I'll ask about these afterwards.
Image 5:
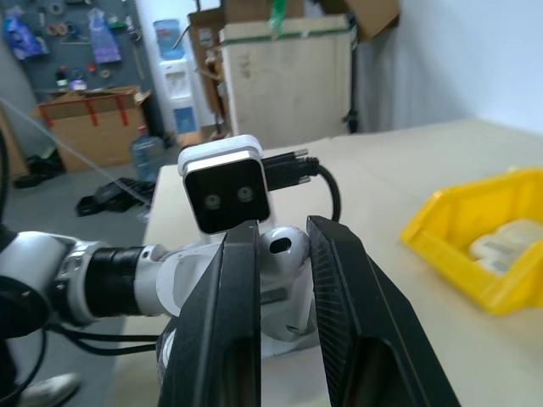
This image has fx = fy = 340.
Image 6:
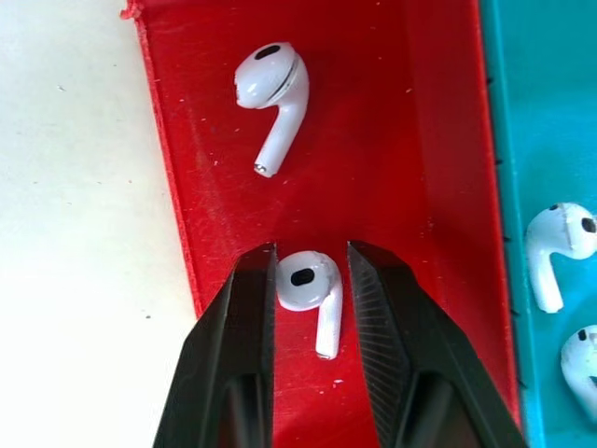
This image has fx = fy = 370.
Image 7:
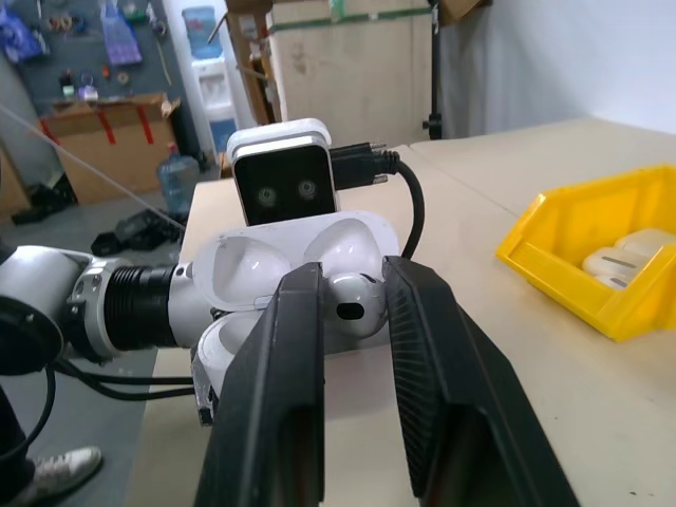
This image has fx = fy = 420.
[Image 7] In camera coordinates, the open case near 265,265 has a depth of fourteen centimetres.
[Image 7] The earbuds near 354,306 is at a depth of ten centimetres.
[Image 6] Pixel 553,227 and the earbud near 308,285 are seven centimetres apart.
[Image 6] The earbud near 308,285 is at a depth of ten centimetres.
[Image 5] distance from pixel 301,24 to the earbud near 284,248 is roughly one hundred two centimetres
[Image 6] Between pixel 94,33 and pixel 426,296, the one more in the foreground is pixel 426,296.
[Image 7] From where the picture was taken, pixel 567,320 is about thirty-two centimetres away.
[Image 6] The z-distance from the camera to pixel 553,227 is nine centimetres.
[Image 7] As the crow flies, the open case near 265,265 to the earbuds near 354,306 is five centimetres.
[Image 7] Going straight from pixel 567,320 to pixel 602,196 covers thirteen centimetres.
